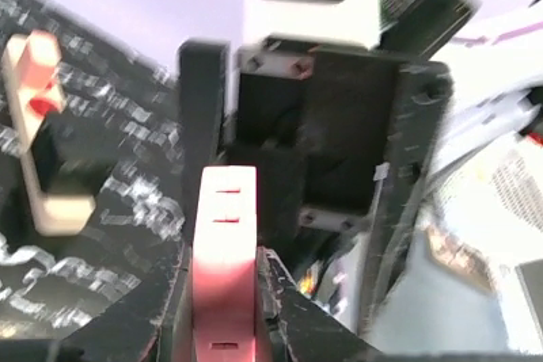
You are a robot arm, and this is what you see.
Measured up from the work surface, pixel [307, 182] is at thirty centimetres.
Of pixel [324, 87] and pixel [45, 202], pixel [324, 87] is higher.
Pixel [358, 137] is thirty-three centimetres above the work surface.
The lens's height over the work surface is forty-two centimetres.
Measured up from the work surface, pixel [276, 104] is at thirty-two centimetres.
